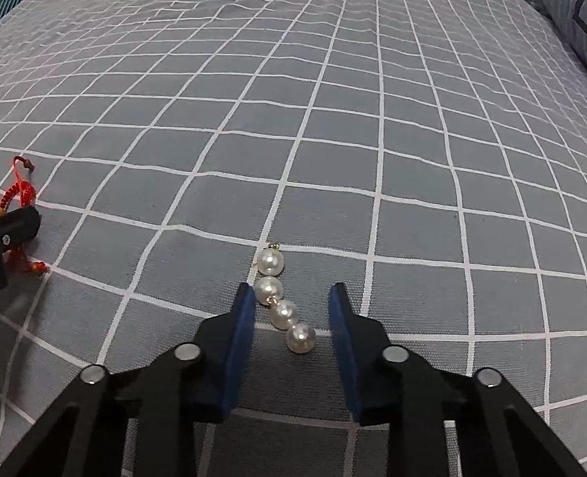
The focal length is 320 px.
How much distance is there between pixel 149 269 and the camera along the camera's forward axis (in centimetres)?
13.1

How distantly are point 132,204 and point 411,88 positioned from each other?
0.231 m

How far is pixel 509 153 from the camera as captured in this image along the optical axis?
194 mm

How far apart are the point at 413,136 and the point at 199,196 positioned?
0.464 feet

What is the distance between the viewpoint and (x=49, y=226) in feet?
0.453

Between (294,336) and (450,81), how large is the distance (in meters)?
0.277

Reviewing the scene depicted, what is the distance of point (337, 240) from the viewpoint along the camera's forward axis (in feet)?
0.476

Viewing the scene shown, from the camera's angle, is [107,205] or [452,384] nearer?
[452,384]

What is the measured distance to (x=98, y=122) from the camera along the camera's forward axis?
0.620ft

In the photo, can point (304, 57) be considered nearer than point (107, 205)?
No

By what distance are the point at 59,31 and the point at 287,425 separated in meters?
0.598

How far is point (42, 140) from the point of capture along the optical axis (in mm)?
177

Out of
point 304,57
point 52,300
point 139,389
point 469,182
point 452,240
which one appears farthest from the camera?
point 304,57

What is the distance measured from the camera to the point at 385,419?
6.6 centimetres

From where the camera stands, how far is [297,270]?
136 mm

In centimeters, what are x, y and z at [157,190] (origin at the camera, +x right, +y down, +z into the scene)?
(-7.3, -2.4, 15.6)

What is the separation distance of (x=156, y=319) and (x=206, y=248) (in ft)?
0.129

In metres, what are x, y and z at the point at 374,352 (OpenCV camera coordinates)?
(0.022, 0.032, 0.082)

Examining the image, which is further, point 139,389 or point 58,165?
point 58,165

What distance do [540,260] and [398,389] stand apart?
14.0 centimetres

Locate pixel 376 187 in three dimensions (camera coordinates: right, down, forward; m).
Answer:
(0.045, -0.027, 0.165)

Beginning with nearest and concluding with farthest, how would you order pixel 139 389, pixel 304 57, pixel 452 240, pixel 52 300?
pixel 139 389
pixel 52 300
pixel 452 240
pixel 304 57

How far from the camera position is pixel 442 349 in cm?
11.7
